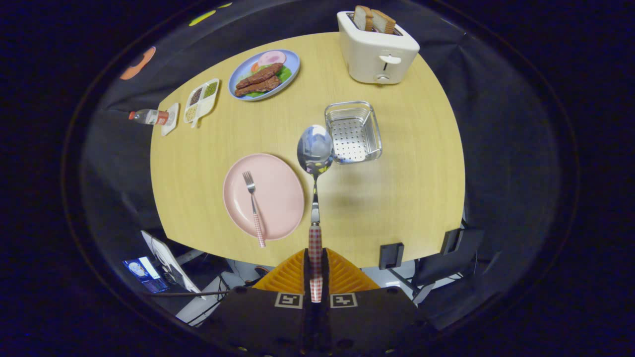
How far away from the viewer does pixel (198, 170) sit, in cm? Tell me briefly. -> Along the camera's viewing axis, pixel (198, 170) is 36.3 cm out.
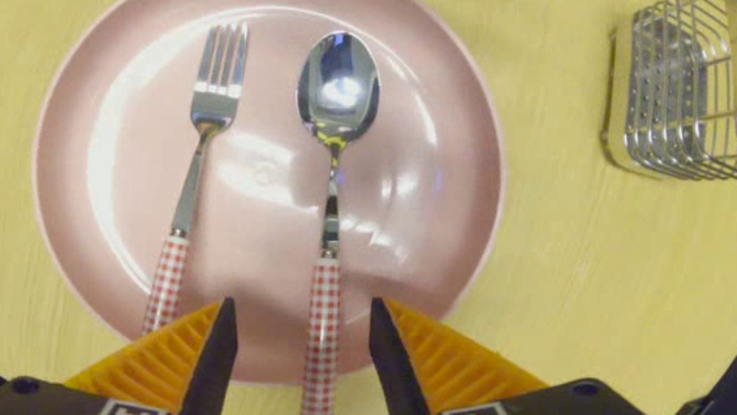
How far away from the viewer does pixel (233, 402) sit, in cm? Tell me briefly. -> Along the camera's viewing axis, pixel (233, 402) is 18.2 cm out.
